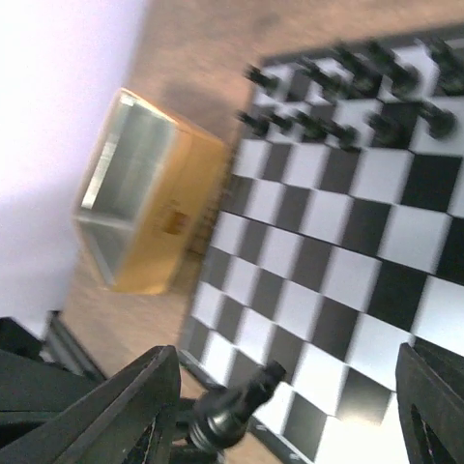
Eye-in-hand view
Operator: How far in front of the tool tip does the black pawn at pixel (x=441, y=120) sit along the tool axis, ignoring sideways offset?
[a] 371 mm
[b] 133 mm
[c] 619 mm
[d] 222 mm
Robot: b
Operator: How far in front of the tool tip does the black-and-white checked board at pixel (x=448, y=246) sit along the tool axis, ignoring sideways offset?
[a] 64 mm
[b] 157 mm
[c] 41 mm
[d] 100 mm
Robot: d
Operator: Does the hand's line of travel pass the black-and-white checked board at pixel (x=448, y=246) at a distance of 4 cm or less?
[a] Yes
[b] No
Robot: b
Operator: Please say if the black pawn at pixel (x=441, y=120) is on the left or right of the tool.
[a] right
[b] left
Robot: a
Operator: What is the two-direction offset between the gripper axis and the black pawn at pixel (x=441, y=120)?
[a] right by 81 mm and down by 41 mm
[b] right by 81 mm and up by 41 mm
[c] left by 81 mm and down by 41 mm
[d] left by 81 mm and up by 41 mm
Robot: b
